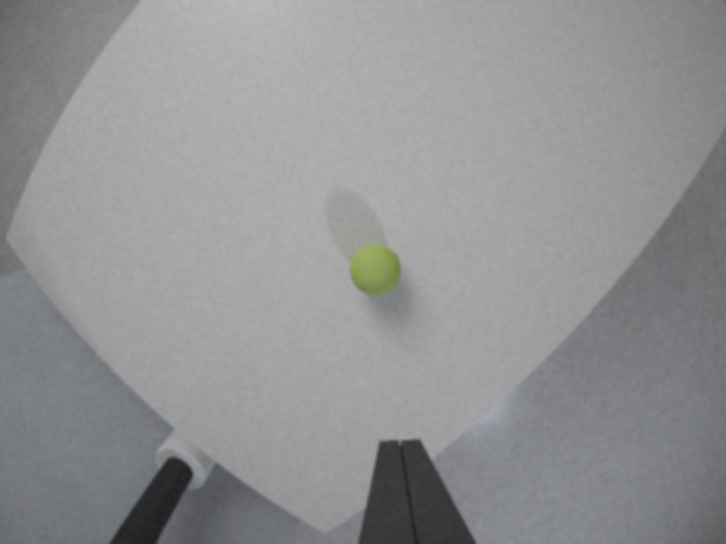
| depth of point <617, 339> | 1.19 m |
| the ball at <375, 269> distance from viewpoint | 0.39 m |
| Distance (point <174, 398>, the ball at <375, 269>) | 0.36 m |
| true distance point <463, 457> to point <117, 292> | 1.31 m |
